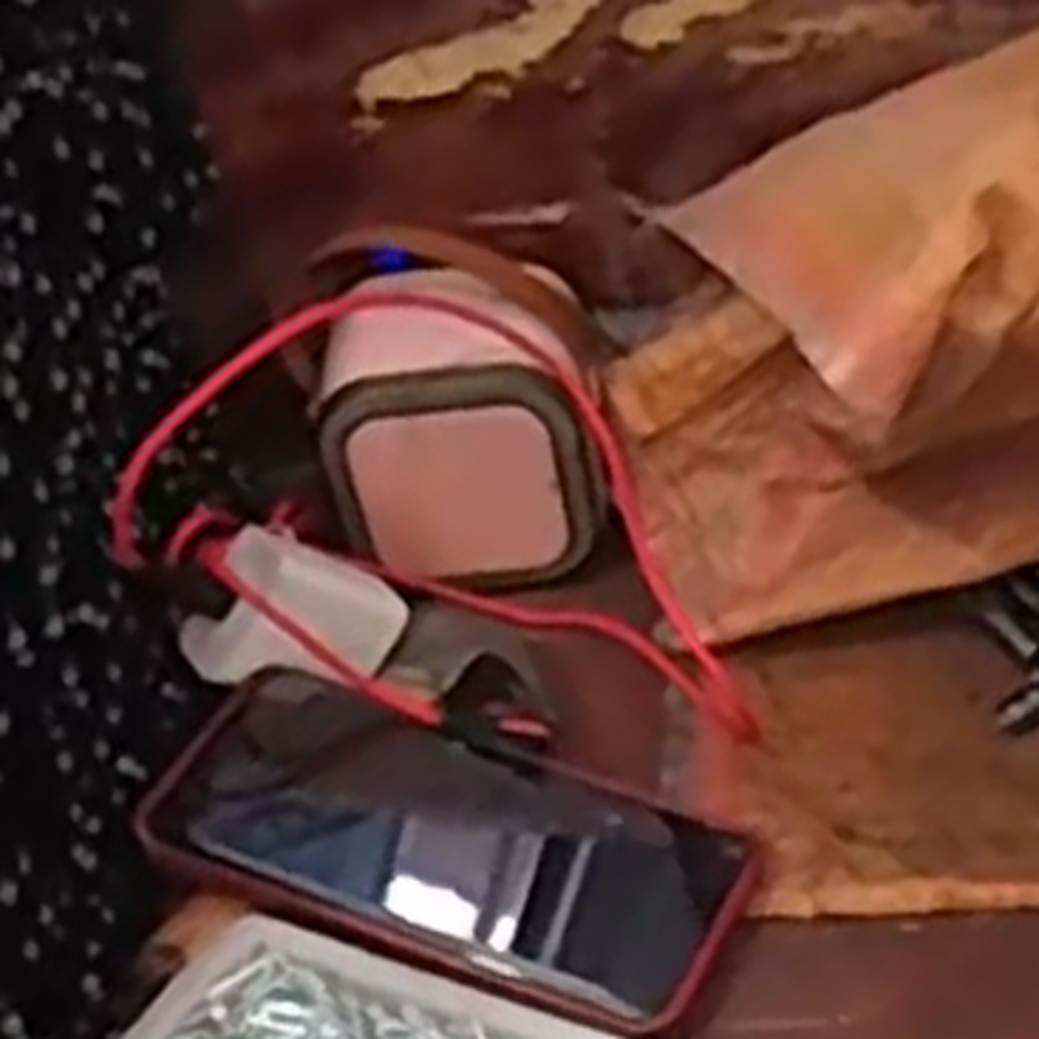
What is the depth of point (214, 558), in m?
0.575
